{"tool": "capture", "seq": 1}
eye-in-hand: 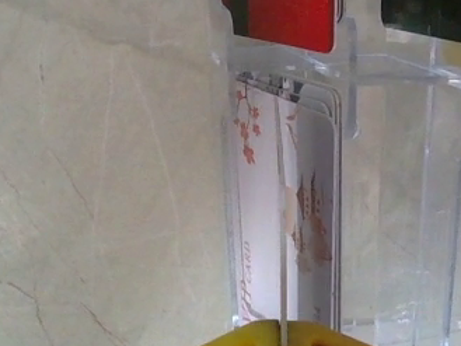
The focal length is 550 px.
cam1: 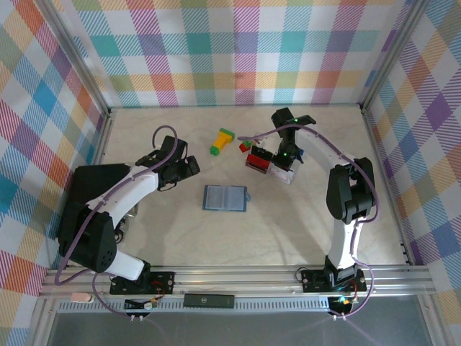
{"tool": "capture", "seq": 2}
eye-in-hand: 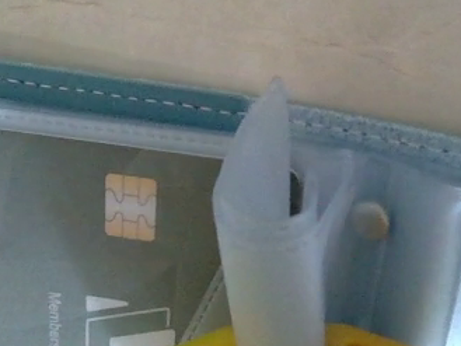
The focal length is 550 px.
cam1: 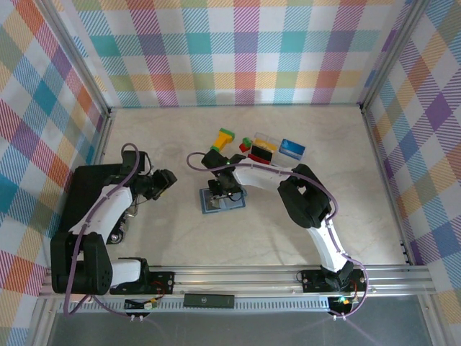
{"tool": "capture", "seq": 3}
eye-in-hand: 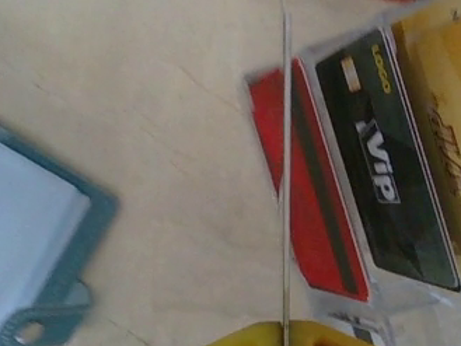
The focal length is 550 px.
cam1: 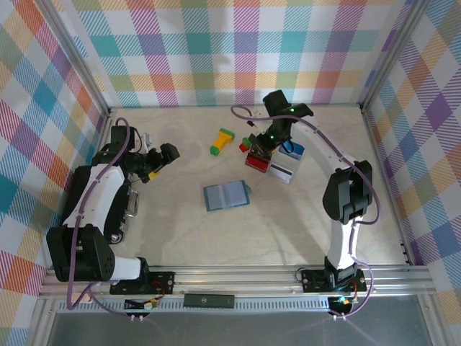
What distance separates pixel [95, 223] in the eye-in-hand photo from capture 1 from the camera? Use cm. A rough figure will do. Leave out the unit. 18
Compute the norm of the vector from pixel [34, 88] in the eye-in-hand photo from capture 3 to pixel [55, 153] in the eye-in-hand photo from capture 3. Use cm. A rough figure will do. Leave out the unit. 3
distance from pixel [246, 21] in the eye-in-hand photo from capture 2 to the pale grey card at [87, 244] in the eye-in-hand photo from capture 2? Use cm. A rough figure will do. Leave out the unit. 5
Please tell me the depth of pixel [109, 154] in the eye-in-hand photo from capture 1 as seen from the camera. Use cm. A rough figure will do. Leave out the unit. 17
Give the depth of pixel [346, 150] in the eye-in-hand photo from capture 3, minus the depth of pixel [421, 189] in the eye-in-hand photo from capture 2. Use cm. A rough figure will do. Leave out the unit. 12
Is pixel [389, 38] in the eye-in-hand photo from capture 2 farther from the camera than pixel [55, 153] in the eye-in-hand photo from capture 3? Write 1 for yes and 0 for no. 0
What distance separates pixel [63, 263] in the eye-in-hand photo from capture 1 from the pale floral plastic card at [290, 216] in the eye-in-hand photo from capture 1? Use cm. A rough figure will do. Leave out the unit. 9
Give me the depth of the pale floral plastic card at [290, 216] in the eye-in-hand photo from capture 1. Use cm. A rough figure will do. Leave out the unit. 14
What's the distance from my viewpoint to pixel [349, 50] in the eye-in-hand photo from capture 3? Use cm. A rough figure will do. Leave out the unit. 18
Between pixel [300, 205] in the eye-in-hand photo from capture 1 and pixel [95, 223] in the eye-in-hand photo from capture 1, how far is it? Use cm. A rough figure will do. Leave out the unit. 8
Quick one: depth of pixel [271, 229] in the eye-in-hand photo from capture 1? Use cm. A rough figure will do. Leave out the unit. 15
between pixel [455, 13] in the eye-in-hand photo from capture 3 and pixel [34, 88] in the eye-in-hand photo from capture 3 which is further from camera pixel [34, 88] in the eye-in-hand photo from capture 3
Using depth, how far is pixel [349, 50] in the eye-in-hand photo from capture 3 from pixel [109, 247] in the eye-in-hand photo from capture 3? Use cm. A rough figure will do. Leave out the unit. 14
